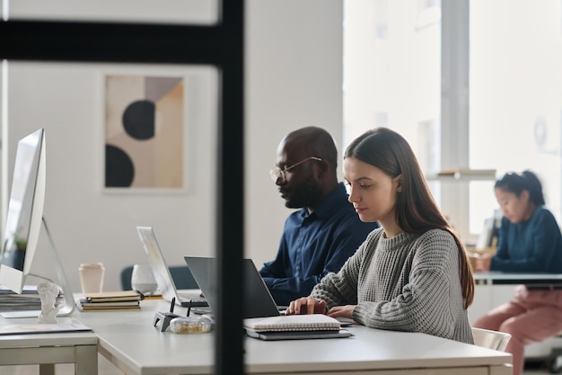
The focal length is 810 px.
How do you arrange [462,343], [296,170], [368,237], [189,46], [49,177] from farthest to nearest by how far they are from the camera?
[49,177] → [296,170] → [368,237] → [462,343] → [189,46]

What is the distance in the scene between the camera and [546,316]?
4828mm

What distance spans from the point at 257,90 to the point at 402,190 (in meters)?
3.01

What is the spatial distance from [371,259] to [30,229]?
1032 millimetres

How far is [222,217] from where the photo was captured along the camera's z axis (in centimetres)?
52

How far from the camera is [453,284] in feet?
7.15

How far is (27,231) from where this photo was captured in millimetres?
2266

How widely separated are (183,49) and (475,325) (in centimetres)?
503

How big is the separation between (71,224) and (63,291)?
2341mm

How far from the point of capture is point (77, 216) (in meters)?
4.99

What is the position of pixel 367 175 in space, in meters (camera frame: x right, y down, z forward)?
(0.26, -0.04, 2.44)

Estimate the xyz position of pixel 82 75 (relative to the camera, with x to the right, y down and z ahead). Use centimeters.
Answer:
(-124, -69, 502)

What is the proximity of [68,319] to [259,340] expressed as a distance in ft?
2.81

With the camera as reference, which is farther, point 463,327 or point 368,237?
point 368,237

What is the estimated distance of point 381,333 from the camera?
2.09 metres

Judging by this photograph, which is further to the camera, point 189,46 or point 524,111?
point 524,111

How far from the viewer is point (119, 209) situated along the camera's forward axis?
5.05m

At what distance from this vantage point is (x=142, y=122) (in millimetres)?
5082

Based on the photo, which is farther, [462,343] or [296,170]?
[296,170]

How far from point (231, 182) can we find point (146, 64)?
3.6 inches

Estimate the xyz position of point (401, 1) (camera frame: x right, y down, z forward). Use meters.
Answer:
(0.85, -1.31, 5.70)

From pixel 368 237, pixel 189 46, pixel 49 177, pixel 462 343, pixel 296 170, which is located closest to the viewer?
pixel 189 46

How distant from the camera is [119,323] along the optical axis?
93.7 inches
